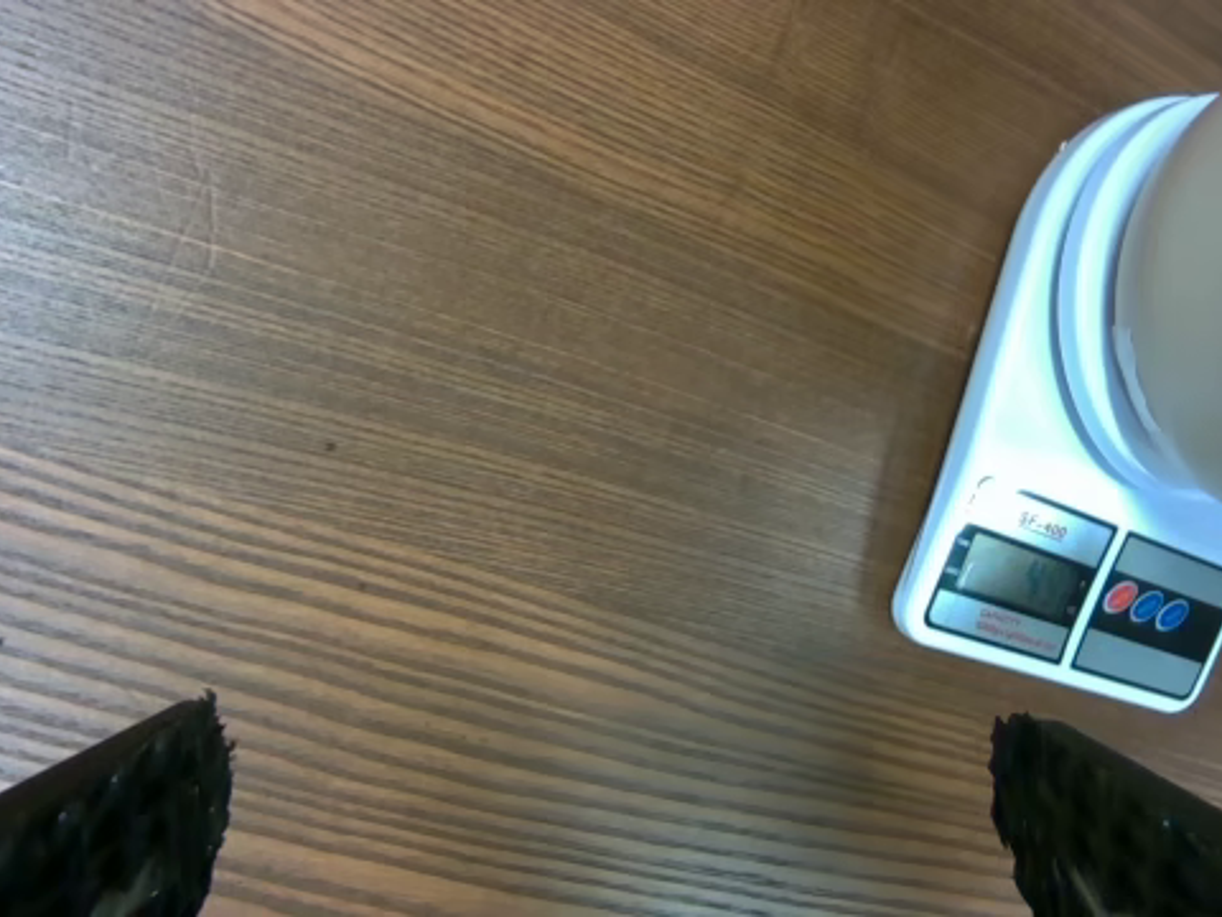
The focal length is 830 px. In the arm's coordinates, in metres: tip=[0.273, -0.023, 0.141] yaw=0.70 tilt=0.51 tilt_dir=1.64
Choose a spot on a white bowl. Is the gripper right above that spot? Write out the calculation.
White bowl: at (1207, 342)
Going straight down, the gripper lands at: (459, 550)
Gap right in the picture ~ 0.191 m
Gap up in the picture ~ 0.060 m
Picture right, in the arm's axes = (cos(yaw), sin(yaw)) = (cos(0.70), sin(0.70)) = (0.765, 0.644)
Picture up, in the arm's axes = (-sin(yaw), cos(yaw)) = (-0.644, 0.765)
Move = gap right * picture right + gap up * picture up = 0.191 * (0.765, 0.644) + 0.060 * (-0.644, 0.765) = (0.107, 0.169) m
Target = tip + move = (0.273, -0.023) + (0.107, 0.169) = (0.380, 0.146) m
Distance to move = sqrt(0.107**2 + 0.169**2) = 0.200 m
Lined up (within 0.02 m)? 0.200 >= 0.02, so no
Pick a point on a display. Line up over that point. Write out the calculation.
Display: at (1011, 574)
Going straight down, the gripper lands at: (459, 550)
Gap right in the picture ~ 0.188 m
Gap up in the picture ~ -0.014 m
Picture right, in the arm's axes = (cos(yaw), sin(yaw)) = (cos(0.70), sin(0.70)) = (0.765, 0.644)
Picture up, in the arm's axes = (-sin(yaw), cos(yaw)) = (-0.644, 0.765)
Move = gap right * picture right + gap up * picture up = 0.188 * (0.765, 0.644) + (-0.014) * (-0.644, 0.765) = (0.153, 0.110) m
Target = tip + move = (0.273, -0.023) + (0.153, 0.110) = (0.426, 0.087) m
Distance to move = sqrt(0.153**2 + 0.110**2) = 0.188 m
Already lined up (within 0.02 m)? 0.188 >= 0.02, so no
